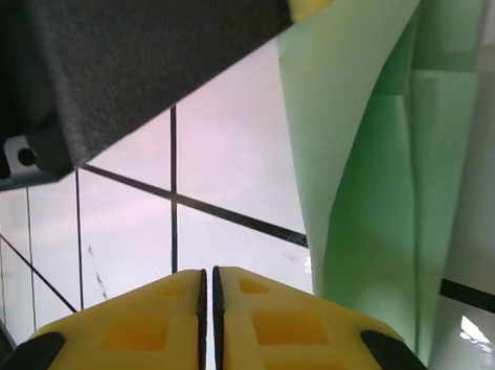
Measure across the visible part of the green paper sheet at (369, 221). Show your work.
True size ≈ 2.2 cm
Edges: (331, 221), (414, 221)
Apparent size = 414 − 331 = 83 px
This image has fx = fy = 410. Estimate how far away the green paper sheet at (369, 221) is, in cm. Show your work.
Distance from the camera = focal length × true size ÷ apparent size = 410 × 2.2 ÷ 83 = 10.9 cm
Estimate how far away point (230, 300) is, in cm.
7.3
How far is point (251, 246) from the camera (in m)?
0.139
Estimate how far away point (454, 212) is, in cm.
9.0
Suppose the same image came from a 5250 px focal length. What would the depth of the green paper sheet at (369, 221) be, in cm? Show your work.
Distance from the camera = focal length × true size ÷ apparent size = 5250 × 2.2 ÷ 83 = 139.2 cm
